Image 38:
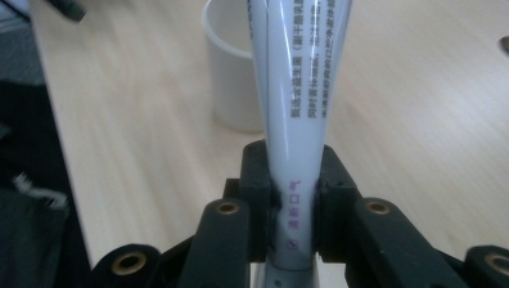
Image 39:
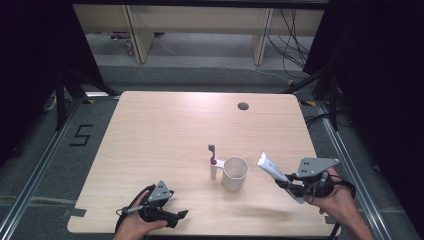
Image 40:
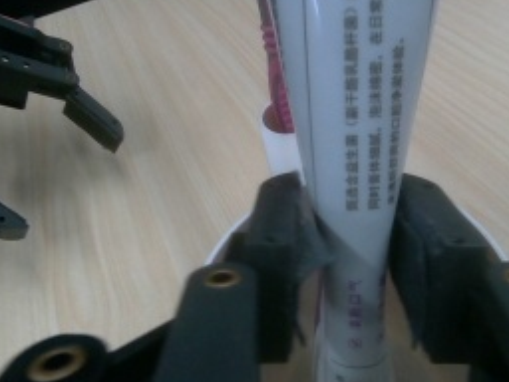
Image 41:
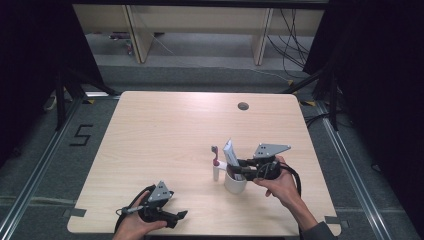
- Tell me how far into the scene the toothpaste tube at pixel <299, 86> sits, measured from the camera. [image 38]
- 7.1 cm
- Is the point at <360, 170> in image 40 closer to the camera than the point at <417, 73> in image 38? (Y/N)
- Y
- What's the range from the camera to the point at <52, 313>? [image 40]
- 23.4 cm
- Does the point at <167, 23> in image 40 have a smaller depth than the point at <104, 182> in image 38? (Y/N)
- N
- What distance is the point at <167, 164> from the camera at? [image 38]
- 23.6 cm
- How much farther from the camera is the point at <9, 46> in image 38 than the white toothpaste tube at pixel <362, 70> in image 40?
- 102.3 cm
